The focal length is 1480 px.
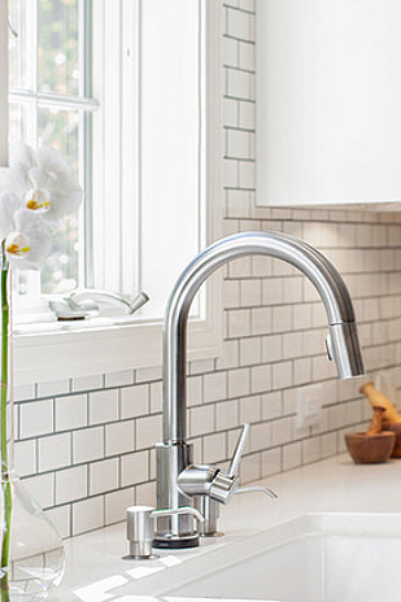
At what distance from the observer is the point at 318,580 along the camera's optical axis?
2.45 m

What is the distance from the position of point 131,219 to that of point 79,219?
0.39 feet

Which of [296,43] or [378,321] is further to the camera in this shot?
[378,321]

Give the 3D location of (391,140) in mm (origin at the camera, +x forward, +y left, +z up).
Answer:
(2929, -378, 318)

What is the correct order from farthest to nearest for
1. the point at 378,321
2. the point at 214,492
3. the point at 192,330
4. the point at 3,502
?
the point at 378,321 → the point at 192,330 → the point at 214,492 → the point at 3,502

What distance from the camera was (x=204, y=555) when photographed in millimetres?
2134

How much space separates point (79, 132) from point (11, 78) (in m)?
0.24

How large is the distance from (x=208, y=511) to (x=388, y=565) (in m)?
0.35

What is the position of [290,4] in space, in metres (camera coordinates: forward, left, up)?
(2.99, -0.18, 0.60)

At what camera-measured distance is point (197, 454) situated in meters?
2.77

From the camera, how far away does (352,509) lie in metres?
2.55

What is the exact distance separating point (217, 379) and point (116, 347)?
0.41m

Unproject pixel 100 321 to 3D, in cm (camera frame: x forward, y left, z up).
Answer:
(262, 18, -4)

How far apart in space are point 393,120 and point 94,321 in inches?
30.0

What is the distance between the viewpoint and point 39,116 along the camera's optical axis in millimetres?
2602

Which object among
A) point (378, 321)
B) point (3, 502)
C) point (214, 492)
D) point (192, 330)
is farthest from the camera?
point (378, 321)

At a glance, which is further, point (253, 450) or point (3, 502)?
point (253, 450)

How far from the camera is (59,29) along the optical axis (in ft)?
8.75

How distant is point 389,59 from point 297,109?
0.69 feet

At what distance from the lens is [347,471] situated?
3.07 metres

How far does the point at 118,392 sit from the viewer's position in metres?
2.53

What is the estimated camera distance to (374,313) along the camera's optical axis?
3665mm

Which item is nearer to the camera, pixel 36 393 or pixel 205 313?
pixel 36 393
